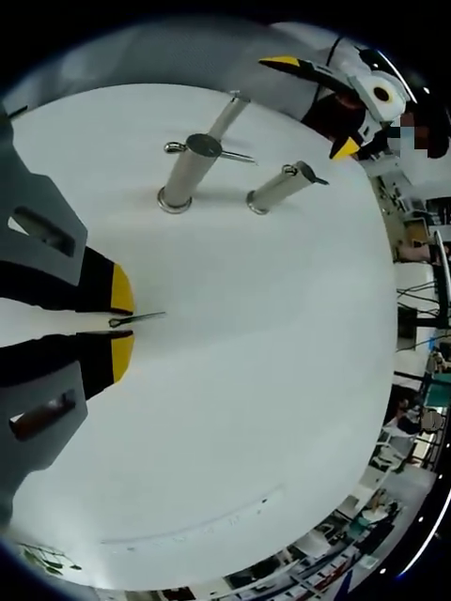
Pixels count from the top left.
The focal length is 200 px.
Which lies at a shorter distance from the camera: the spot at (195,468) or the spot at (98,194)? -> The spot at (98,194).
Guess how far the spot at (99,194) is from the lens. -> 10.6 centimetres.
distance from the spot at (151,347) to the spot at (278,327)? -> 11.1 centimetres.
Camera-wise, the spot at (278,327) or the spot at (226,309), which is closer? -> The spot at (226,309).
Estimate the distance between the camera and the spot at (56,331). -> 9.8 centimetres.
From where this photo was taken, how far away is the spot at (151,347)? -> 12.9 centimetres.
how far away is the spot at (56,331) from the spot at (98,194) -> 10.1 centimetres.
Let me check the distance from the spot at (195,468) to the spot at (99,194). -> 24.4 centimetres.
